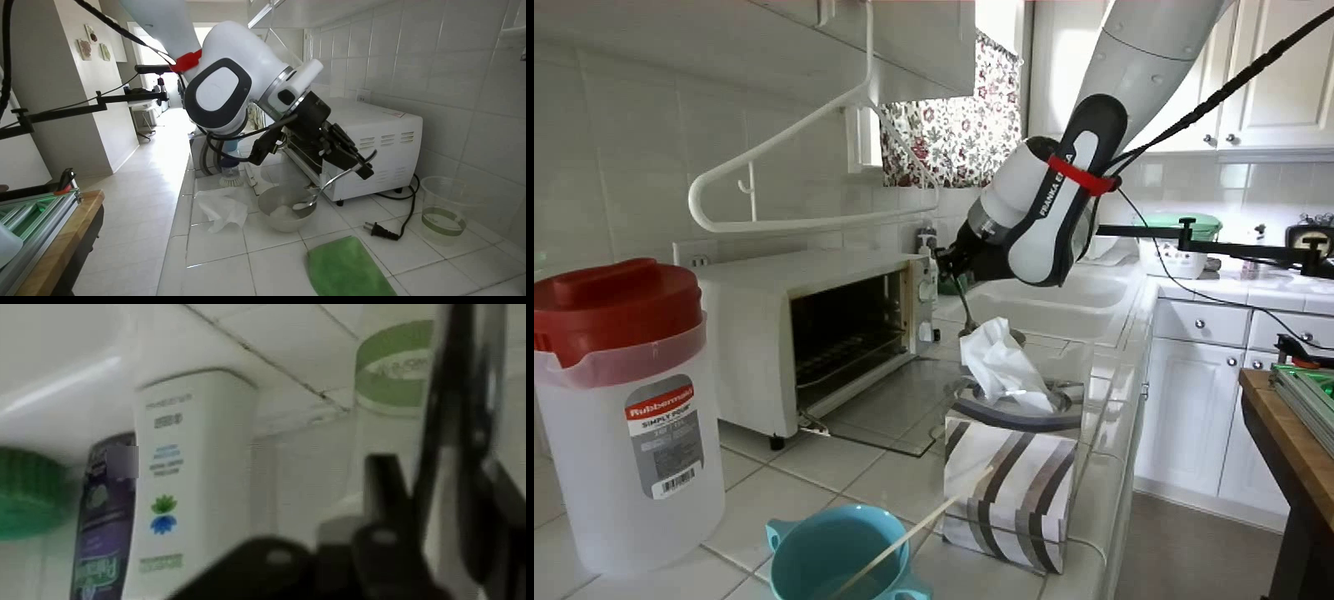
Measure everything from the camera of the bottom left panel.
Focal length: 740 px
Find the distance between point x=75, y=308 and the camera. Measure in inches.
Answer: 17.7 inches.
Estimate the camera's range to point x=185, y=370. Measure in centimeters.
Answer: 43.6 centimeters.
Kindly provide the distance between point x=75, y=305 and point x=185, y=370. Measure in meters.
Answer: 0.080 meters.
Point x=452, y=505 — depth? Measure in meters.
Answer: 0.156 meters.
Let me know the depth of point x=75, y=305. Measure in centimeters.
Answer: 44.9 centimeters.
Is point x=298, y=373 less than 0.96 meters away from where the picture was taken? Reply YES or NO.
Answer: YES.
